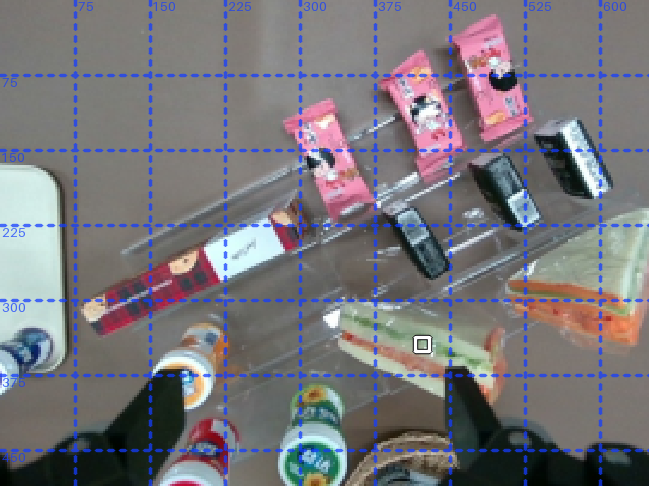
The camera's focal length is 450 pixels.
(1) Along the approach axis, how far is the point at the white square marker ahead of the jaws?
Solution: ~18.7 centimetres
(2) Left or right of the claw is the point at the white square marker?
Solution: right
